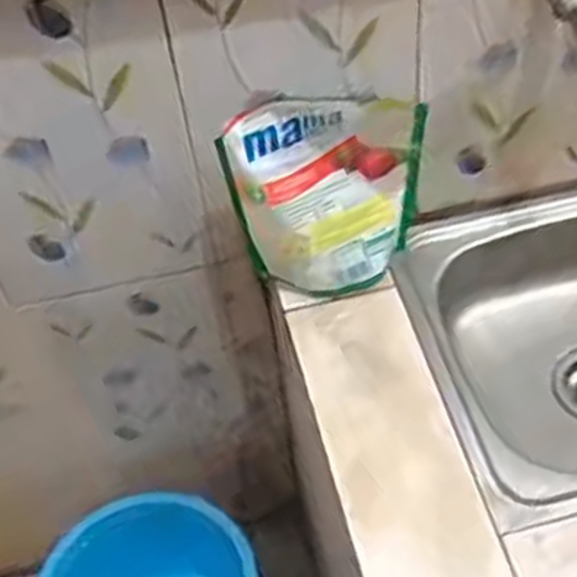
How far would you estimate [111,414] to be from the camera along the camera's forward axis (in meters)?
1.285

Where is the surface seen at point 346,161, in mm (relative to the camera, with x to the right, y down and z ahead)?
(60, -130, 941)

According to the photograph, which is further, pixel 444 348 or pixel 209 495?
pixel 209 495

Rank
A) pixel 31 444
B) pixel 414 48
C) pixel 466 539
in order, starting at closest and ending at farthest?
pixel 466 539 < pixel 414 48 < pixel 31 444

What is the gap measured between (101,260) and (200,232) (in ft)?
0.391

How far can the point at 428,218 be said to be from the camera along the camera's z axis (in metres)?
1.094

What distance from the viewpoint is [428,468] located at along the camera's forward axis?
883 mm

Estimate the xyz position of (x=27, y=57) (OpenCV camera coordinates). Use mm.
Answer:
(-240, -212, 847)

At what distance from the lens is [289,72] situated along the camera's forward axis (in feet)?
2.969

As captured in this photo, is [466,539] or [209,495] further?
[209,495]

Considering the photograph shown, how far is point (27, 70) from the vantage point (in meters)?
0.859

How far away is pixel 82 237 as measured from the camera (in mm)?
1023

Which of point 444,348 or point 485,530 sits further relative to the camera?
point 444,348

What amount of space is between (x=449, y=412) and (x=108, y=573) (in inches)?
23.70

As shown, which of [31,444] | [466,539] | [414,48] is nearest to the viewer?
[466,539]

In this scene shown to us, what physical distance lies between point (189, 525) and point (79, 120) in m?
0.645

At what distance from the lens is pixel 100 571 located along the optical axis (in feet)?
4.164

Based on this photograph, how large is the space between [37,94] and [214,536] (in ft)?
2.285

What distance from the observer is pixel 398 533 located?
2.733ft

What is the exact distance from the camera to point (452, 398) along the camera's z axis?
0.937 meters

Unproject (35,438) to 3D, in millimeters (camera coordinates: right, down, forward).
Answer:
(-355, 212, 1285)

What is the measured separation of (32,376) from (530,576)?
26.77 inches

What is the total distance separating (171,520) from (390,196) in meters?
0.609
